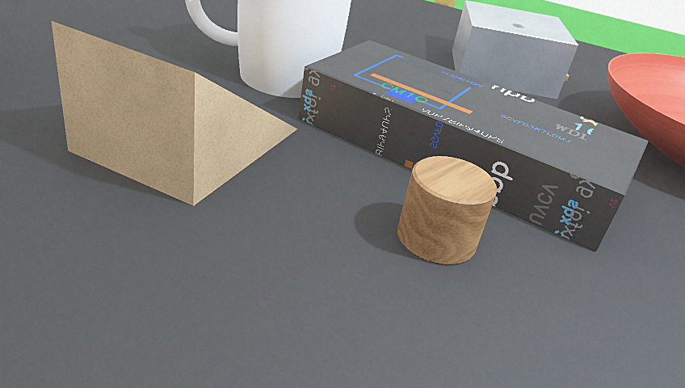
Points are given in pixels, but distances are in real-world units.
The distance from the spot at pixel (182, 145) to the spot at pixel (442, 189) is 11.8 centimeters.
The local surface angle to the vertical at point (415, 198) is 0 deg.
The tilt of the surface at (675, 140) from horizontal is 50 deg.
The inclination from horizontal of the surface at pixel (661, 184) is 0 deg.
